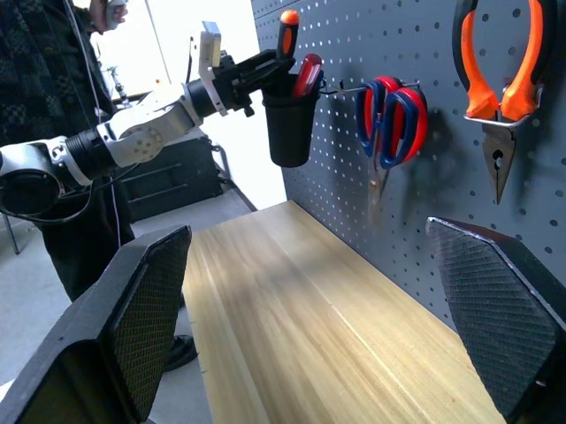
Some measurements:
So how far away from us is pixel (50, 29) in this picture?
around 31.6 in
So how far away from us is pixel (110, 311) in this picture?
around 2.4 in
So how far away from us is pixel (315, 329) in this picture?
around 17.3 in
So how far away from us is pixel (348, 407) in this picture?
around 13.3 in
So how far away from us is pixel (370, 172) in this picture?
around 18.2 in
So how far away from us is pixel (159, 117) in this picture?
around 15.2 in
